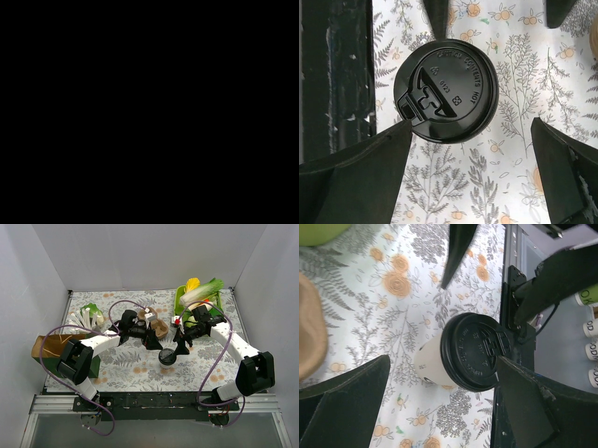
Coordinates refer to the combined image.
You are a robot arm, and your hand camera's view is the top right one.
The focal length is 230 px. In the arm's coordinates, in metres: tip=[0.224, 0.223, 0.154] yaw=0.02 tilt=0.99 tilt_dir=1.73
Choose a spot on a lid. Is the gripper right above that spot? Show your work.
Lid: at (446, 92)
Spot straight below the gripper: (479, 124)
Error right in the image: about -0.025 m
Error up in the image: about 0.026 m
Image right, in the arm's axes = (cos(yaw), sin(yaw)) = (cos(0.02), sin(0.02)) = (1.000, 0.020)
Image up, in the arm's axes = (-sin(yaw), cos(yaw)) = (-0.020, 1.000)
Move = error right * image right + error up * image up = -0.025 * (1.000, 0.020) + 0.026 * (-0.020, 1.000) = (-0.026, 0.025) m
Goal = tip + move = (0.224, 0.223) + (-0.026, 0.025) = (0.198, 0.248) m
Distance to move = sqrt((-0.026)^2 + 0.025^2) = 0.036 m
Lined up (within 0.02 m)? 0.036 >= 0.02, so no
